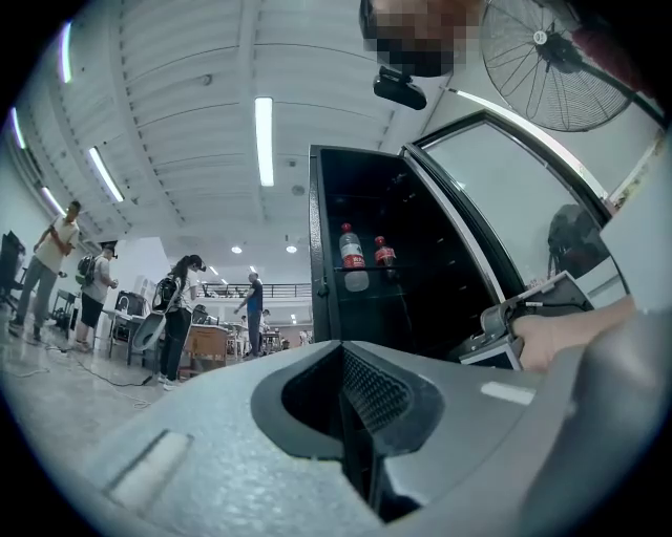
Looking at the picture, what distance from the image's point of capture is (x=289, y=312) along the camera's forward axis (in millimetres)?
5006

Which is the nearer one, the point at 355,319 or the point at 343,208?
the point at 355,319

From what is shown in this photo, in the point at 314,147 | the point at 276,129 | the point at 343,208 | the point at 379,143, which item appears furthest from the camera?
the point at 379,143

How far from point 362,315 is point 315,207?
13.79 inches

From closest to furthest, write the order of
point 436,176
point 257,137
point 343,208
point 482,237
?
point 482,237 < point 436,176 < point 343,208 < point 257,137

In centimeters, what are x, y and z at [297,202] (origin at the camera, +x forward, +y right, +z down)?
(282.1, -77.8, -120.5)

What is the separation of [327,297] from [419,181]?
475 millimetres

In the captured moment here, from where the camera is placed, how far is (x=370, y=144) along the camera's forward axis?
199.4 cm

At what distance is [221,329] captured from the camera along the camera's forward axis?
180.4 cm

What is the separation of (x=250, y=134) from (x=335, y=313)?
102.30 inches

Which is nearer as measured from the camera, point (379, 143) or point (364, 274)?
point (364, 274)

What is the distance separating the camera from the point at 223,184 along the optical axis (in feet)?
6.987

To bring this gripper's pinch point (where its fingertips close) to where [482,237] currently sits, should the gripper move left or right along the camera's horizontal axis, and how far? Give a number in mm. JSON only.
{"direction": "right", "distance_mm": 300}

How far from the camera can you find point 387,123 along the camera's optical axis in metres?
1.707

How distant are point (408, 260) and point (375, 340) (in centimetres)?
28.2

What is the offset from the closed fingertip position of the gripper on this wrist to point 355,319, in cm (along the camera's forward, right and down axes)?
(36.1, 4.3, 11.1)

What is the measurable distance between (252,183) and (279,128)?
3.292ft

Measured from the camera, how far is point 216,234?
2.939 meters

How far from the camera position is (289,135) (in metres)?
1.733

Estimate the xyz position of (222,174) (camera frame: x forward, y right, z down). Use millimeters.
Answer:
(1983, -1873, -1478)

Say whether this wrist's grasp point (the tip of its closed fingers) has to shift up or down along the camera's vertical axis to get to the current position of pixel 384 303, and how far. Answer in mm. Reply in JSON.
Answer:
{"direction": "down", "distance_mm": 72}

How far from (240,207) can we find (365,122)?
2.562 meters

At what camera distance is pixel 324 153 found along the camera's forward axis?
1.482ft

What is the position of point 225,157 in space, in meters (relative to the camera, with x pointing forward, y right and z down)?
(1.774, -1.691, -1.623)

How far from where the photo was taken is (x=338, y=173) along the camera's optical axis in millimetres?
502

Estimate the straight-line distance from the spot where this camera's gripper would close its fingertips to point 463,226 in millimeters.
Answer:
387

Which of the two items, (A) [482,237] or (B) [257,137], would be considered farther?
(B) [257,137]
